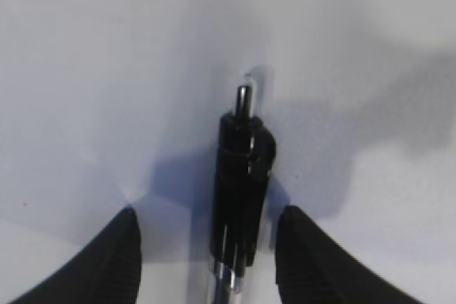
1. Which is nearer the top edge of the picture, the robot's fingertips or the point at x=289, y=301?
The robot's fingertips are closer to the top edge than the point at x=289, y=301.
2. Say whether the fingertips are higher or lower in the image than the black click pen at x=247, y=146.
The fingertips are lower in the image.
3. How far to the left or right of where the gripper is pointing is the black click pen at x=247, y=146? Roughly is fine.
From here, 1 cm right.
